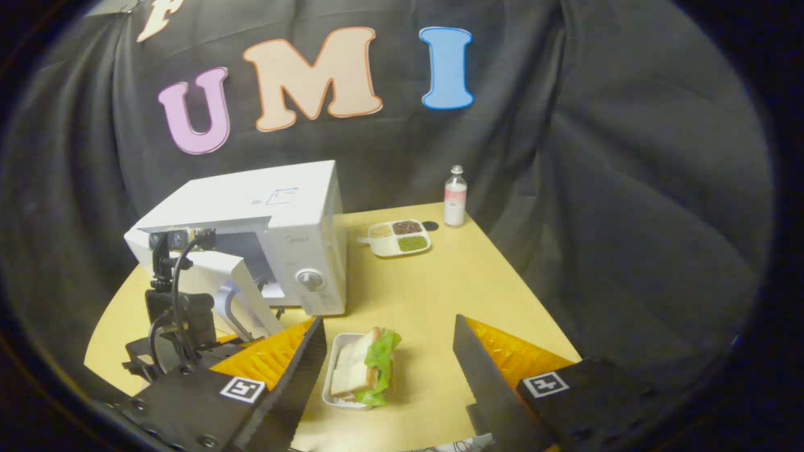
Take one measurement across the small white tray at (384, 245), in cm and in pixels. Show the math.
Physical size ≈ 18.5 cm
Edge pixels: (360, 242), (428, 234)
Apparent size = sqrt((428 - 360)^2 + (242 - 234)^2) = 68 px
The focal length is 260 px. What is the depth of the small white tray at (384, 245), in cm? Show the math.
Distance from the camera = focal length * physical size / apparent size = 260 * 18.5 / 68 = 70.7 cm
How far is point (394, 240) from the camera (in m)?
0.681
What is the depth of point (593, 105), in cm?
53.6
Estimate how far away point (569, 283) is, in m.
0.762
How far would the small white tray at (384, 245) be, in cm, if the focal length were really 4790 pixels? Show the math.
Distance from the camera = focal length * physical size / apparent size = 4790 * 18.5 / 68 = 1303.2 cm
